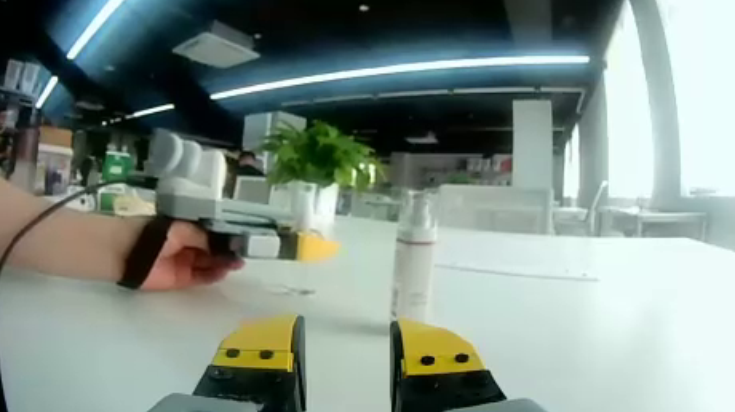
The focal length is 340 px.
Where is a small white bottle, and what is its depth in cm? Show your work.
Pixel: (413, 257)
Edge pixels: (396, 254), (434, 257)
Span in the image = sqrt((434 - 396)^2 + (257 - 254)^2) = 38 px
Real span: about 3.2 cm
Distance from the camera = focal length * real span / span in the image = 340 * 3.2 / 38 = 28.6 cm
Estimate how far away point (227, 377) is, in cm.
6.8
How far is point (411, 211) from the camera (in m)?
0.278
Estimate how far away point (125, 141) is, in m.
4.921
